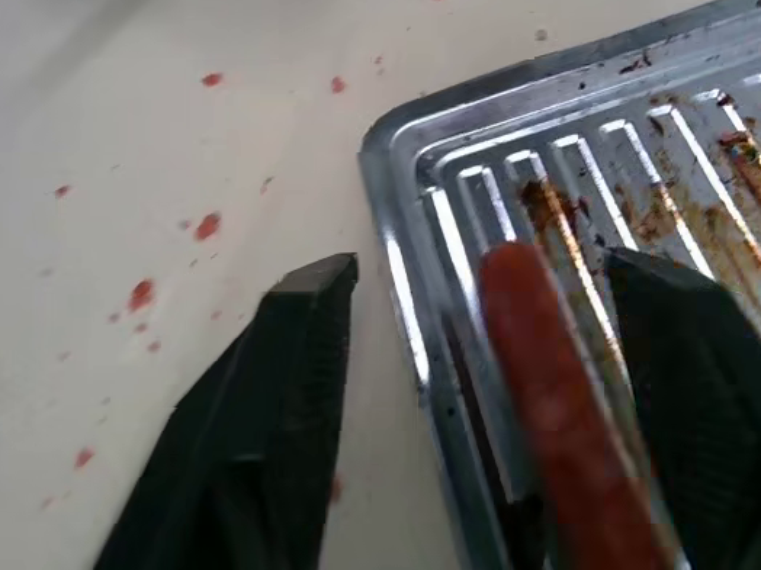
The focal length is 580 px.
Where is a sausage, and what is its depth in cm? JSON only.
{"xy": [601, 518], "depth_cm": 9.7}
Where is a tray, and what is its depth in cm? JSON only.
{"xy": [741, 138], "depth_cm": 14.7}
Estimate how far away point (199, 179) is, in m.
0.17
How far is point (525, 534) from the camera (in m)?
0.11
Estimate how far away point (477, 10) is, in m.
0.19
